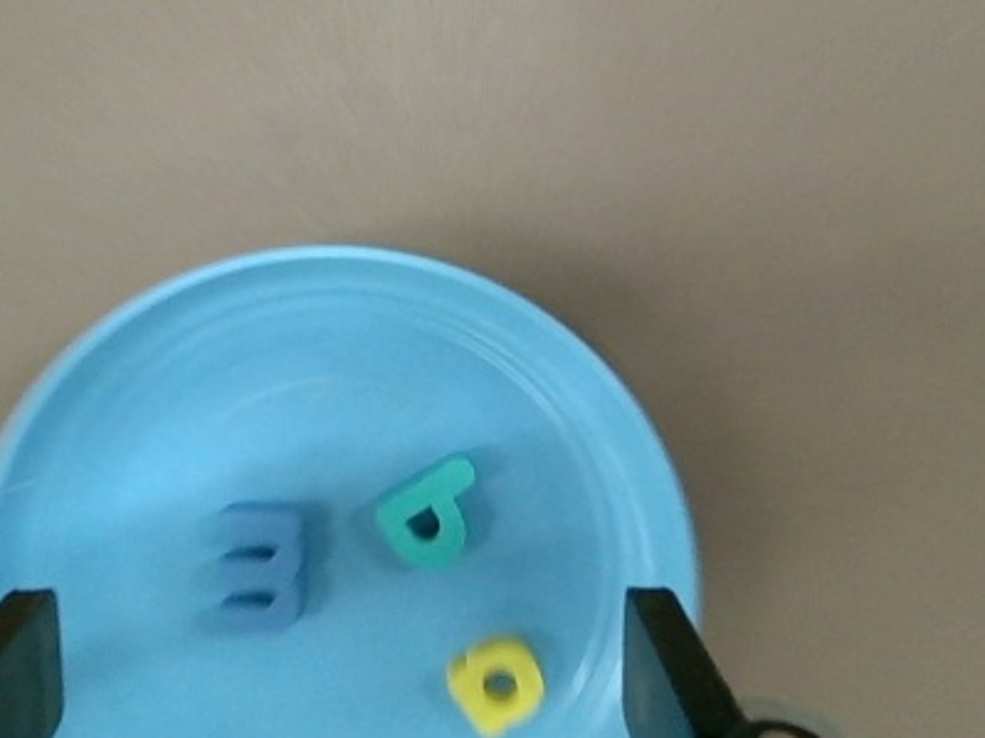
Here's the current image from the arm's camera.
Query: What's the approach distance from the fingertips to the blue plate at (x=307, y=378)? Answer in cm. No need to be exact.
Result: To be level with the blue plate at (x=307, y=378), the gripper must still advance 10 centimeters.
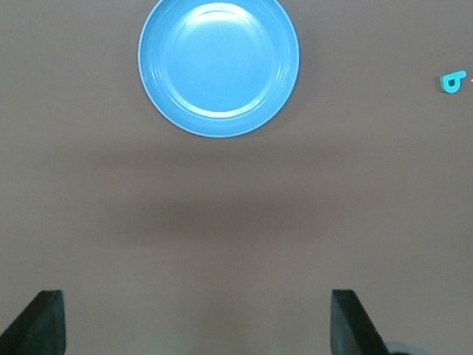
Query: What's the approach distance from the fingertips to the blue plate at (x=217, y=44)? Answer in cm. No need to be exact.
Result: To be level with the blue plate at (x=217, y=44), the gripper must still advance 42 centimeters.
